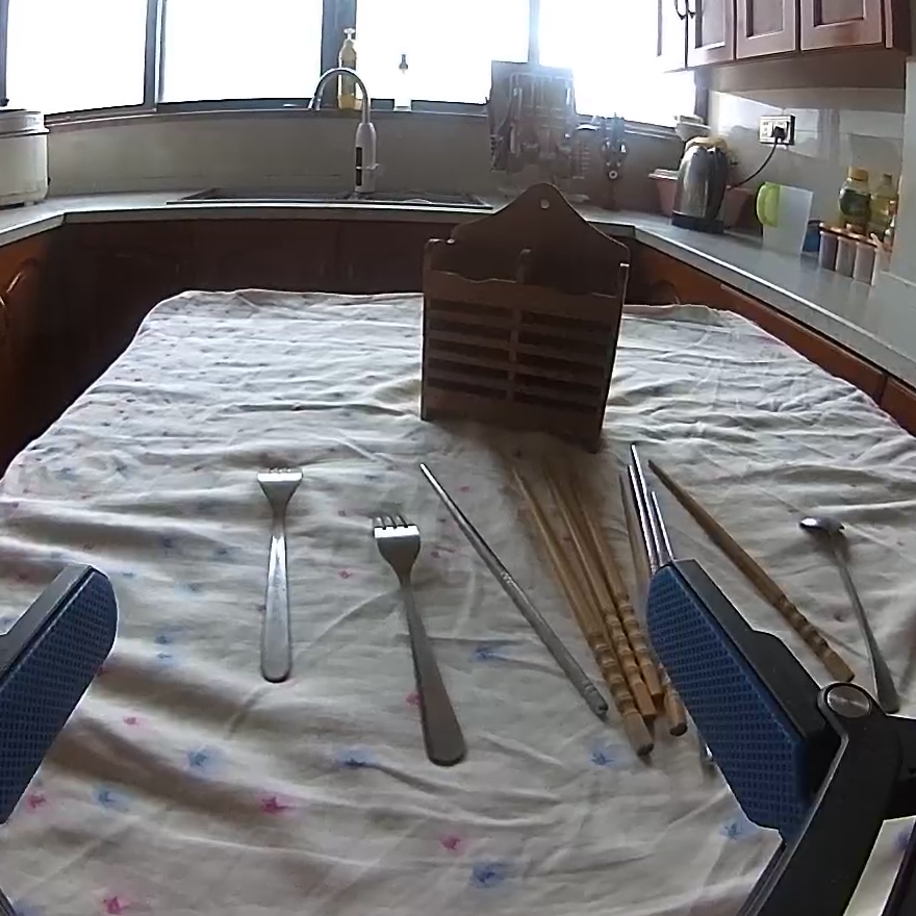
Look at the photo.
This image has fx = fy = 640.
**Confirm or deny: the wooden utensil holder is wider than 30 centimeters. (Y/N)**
N

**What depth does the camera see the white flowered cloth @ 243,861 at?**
about 16.5 centimeters

